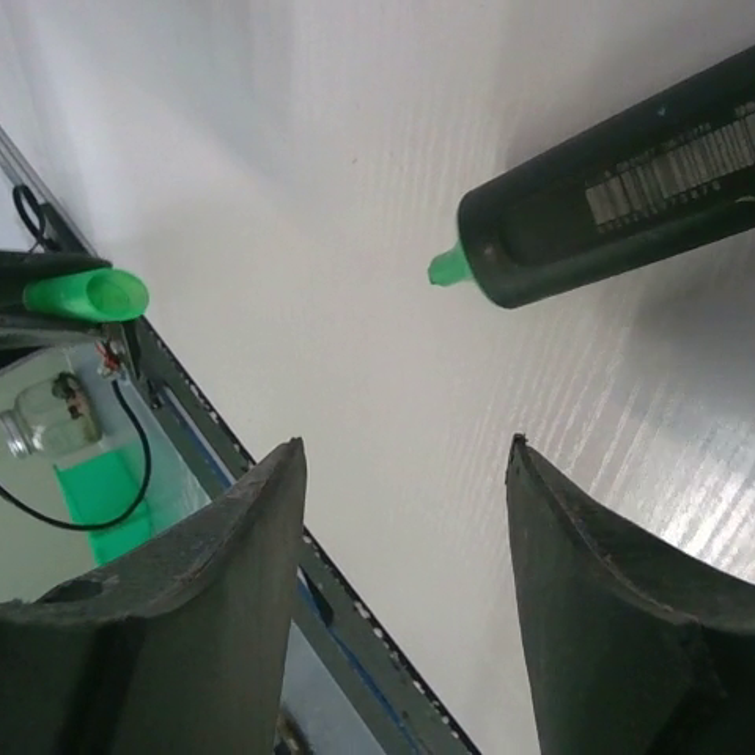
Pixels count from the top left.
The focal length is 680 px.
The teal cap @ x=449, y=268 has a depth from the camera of 6 in.
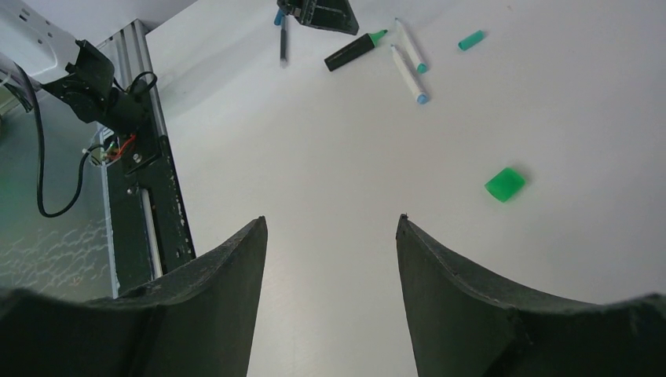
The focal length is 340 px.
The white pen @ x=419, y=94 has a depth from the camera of 17 in.
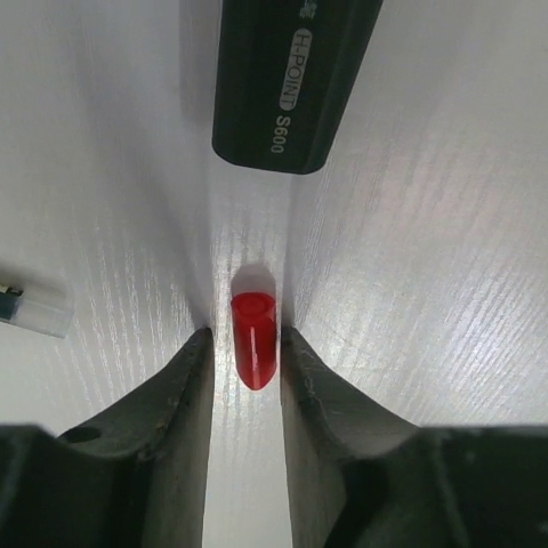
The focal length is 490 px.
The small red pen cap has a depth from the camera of 5 in.
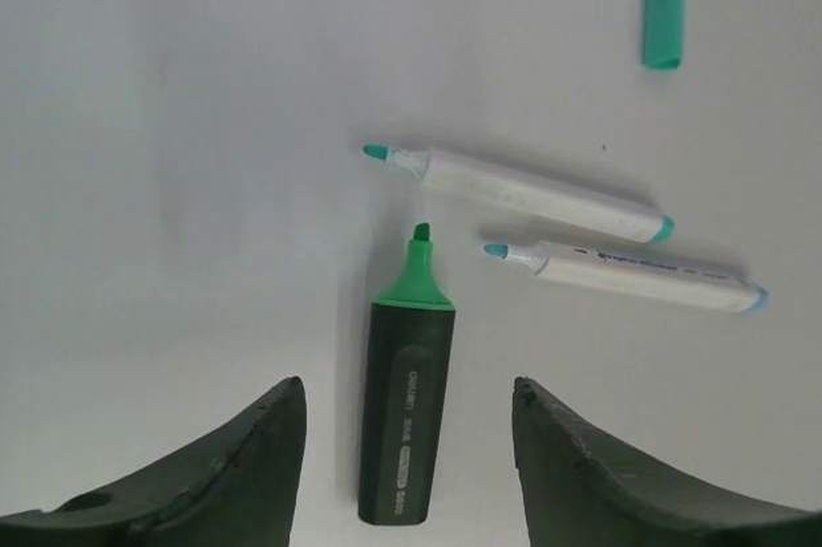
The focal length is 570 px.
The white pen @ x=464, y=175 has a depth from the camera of 7 in.
